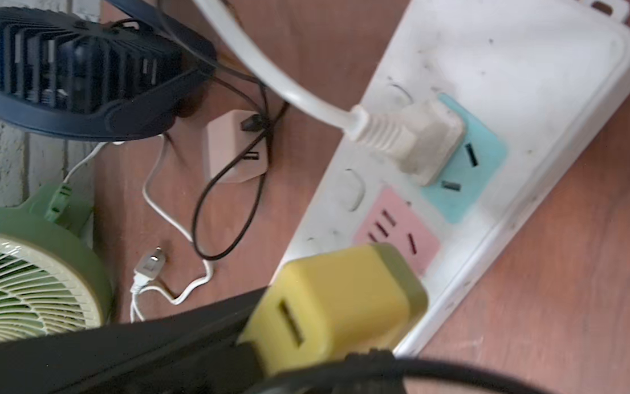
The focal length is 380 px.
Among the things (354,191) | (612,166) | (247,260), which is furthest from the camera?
(247,260)

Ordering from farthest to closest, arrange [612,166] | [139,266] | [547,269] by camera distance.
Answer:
1. [139,266]
2. [547,269]
3. [612,166]

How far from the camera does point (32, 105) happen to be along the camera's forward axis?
28.8 centimetres

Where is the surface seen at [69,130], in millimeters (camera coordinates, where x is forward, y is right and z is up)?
(293, -166, 45)

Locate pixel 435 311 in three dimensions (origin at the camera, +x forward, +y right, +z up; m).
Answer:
(0.145, 0.047, -0.041)

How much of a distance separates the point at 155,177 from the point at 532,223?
14.98 inches

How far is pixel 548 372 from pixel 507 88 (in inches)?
4.05

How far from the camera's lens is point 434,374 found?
0.084 meters

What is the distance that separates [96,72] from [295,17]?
0.157 m

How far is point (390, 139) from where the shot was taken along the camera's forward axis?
0.118m

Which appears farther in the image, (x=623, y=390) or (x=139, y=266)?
(x=139, y=266)

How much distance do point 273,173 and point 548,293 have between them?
0.182 m

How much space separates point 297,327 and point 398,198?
0.221ft

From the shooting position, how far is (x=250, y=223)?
11.35 inches

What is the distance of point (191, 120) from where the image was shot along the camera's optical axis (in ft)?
1.177

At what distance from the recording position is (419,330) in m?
0.157

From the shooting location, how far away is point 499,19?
0.110 metres

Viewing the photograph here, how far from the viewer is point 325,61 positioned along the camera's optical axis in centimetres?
21.9

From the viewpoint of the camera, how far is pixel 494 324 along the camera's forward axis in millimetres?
155

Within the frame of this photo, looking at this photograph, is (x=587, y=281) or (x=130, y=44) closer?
(x=587, y=281)

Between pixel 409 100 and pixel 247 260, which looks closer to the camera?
pixel 409 100

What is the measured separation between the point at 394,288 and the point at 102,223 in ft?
1.861

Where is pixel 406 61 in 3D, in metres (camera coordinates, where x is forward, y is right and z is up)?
(0.139, 0.035, 0.048)
